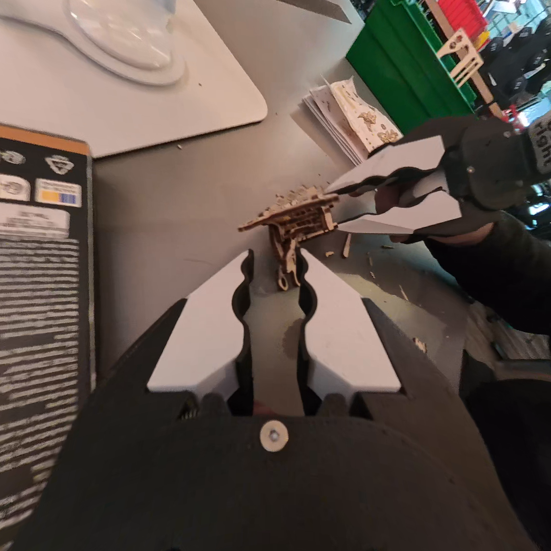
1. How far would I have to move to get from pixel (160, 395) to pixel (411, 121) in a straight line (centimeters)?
My estimate is 61.6 cm.
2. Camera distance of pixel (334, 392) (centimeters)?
Somewhere near 6.6 cm.
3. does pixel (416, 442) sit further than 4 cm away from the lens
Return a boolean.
true
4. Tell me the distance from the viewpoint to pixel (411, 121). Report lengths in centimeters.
Close to 47.0 cm.
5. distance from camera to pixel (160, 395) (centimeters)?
Maybe 6.1 cm.
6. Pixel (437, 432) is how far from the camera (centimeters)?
That's 5.3 cm.
